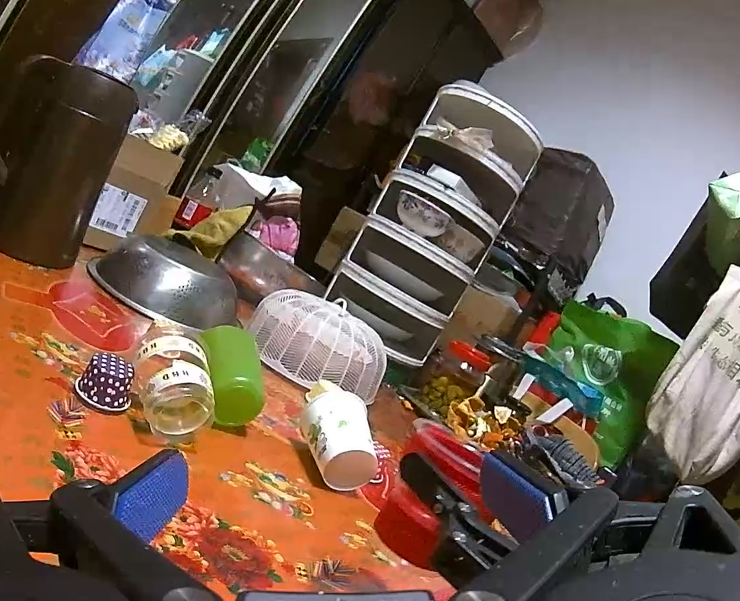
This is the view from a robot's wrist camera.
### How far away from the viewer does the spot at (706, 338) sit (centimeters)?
Estimated at 75.3 centimeters.

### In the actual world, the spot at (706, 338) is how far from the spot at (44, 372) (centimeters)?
98.1 centimeters

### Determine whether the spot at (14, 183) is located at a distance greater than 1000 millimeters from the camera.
no

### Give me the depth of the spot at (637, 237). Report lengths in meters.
It's roughly 1.437 meters from the lens.

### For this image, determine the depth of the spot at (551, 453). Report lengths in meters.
Estimated at 0.744 meters.

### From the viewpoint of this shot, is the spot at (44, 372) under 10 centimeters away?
no

